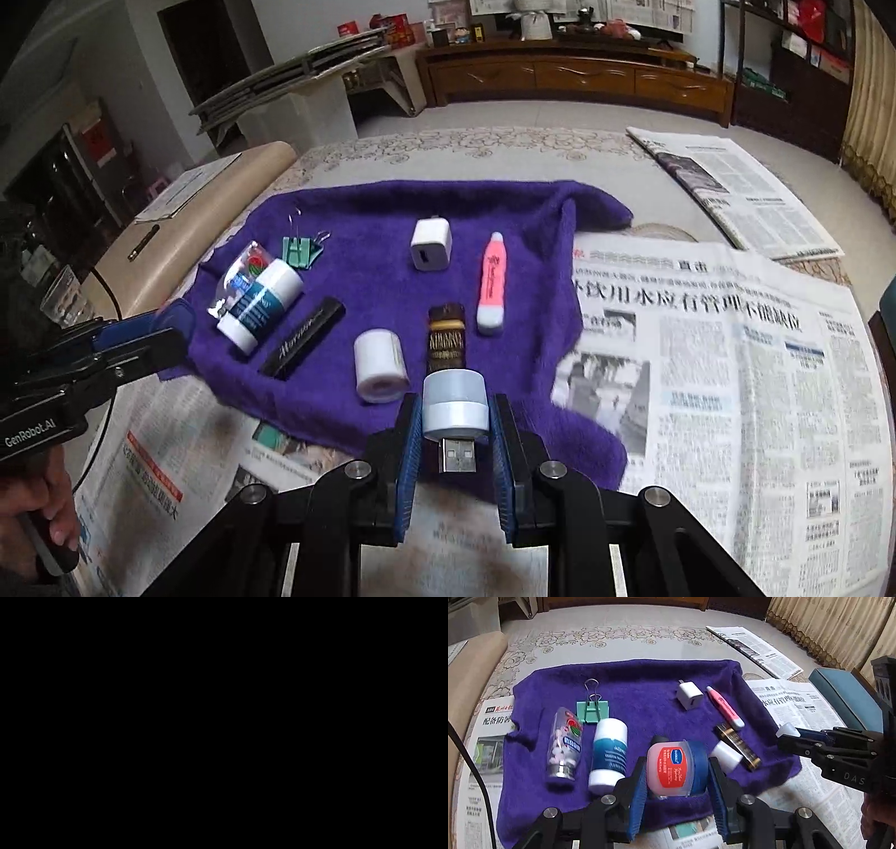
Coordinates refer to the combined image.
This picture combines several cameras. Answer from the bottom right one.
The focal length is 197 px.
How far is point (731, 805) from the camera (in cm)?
7.4
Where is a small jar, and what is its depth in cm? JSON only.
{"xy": [672, 766], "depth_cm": 10.3}
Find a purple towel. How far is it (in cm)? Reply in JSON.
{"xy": [641, 688], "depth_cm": 29.1}
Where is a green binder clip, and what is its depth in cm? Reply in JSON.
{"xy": [593, 707], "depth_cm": 22.7}
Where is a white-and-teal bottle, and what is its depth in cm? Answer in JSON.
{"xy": [609, 752], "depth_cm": 17.2}
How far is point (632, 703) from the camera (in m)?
0.27
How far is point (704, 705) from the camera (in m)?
0.29
